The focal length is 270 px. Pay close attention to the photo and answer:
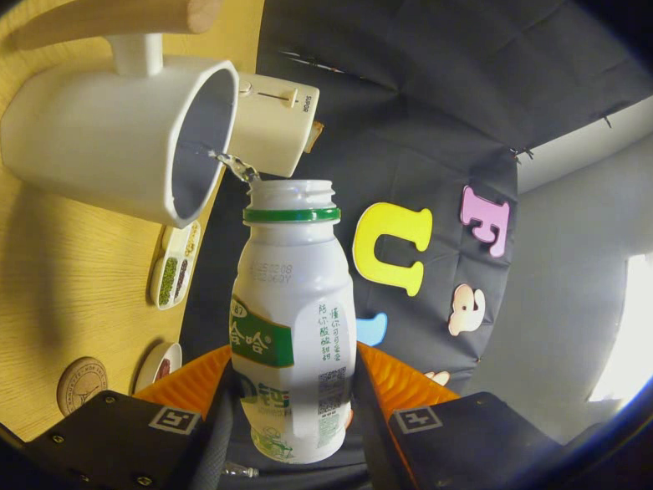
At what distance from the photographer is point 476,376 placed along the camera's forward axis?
1.158m

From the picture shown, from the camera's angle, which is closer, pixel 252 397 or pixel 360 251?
pixel 252 397

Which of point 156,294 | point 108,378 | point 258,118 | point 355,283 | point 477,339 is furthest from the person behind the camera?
point 477,339

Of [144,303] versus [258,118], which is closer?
[144,303]

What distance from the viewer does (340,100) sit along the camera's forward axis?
1.007 meters

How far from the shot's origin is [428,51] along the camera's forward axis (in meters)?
0.794

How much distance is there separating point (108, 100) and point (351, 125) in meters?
1.073

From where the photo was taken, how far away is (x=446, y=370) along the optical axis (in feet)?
3.374

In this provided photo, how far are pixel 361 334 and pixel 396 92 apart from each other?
1220 mm

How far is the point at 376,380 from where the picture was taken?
10.3 cm

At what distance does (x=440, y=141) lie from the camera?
1.151m

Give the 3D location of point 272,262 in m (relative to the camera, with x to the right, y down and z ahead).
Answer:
(-0.020, 0.008, 0.099)

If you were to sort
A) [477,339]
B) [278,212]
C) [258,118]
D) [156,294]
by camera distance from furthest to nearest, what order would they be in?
[477,339] → [258,118] → [156,294] → [278,212]

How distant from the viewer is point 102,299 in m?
0.218

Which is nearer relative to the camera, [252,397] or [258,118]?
[252,397]

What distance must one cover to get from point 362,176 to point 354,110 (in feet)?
1.147

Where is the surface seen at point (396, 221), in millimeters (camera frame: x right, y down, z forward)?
(269, -102, 1020)

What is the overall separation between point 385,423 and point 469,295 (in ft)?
4.022

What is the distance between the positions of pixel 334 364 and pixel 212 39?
514mm

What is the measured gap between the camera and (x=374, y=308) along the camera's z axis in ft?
3.081

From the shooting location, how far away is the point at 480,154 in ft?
4.053

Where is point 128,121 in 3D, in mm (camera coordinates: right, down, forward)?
(-77, -56, 76)

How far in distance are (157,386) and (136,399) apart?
0.067 ft
